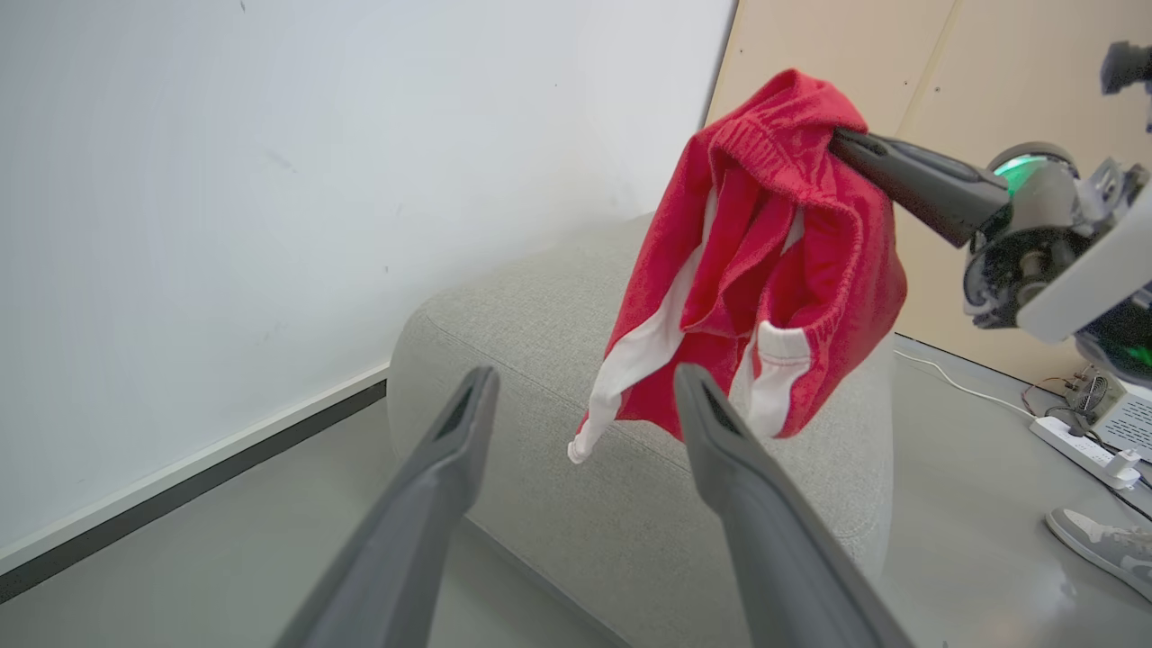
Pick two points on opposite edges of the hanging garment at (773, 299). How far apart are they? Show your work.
True size ≈ 12.6 cm
Edge pixels: (640, 250), (882, 339)
Size in pixels = √((882 − 640)² + (339 − 250)²) = 258 px
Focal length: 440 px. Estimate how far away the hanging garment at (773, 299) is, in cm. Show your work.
Distance = focal length × true size ÷ size in pixels = 440 × 12.6 ÷ 258 = 21.5 cm
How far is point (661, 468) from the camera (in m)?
0.385
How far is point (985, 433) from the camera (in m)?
1.120
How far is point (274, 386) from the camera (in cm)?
65.0
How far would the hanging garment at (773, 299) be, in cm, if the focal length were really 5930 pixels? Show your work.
Distance = focal length × true size ÷ size in pixels = 5930 × 12.6 ÷ 258 = 289.6 cm
